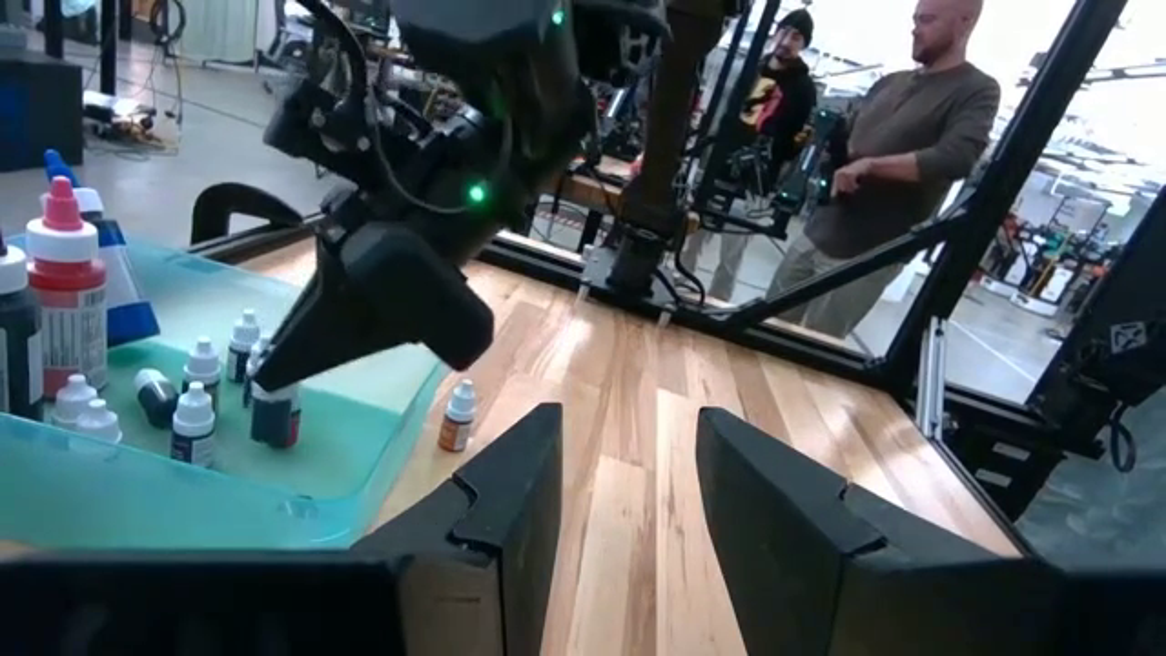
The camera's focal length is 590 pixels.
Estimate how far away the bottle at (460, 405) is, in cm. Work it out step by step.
Physical size: about 4.7 cm
Edge pixels: (450, 451), (467, 380)
Size in pixels = sqrt((467 - 450)^2 + (451 - 380)^2) = 73 px
Depth = focal length * physical size / size in pixels = 590 * 4.7 / 73 = 38.0 cm
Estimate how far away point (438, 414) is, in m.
0.411
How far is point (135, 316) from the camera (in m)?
0.361
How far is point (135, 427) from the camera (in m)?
0.316
